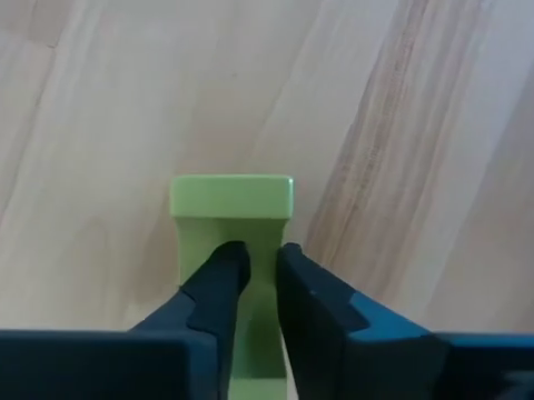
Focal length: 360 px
Operator: Teleop check: in the wrist view, should I jog up or down to line up with the green block, and how far? Measure in cm.
Robot: In the wrist view, the vertical jog that puts the tool tip in line with the green block is 2.3 cm up.
Operator: How much lateral travel brings the tool tip in line with the green block? Measure in cm.
Robot: The TCP must translate sideways to align with the green block, by 0.7 cm left.
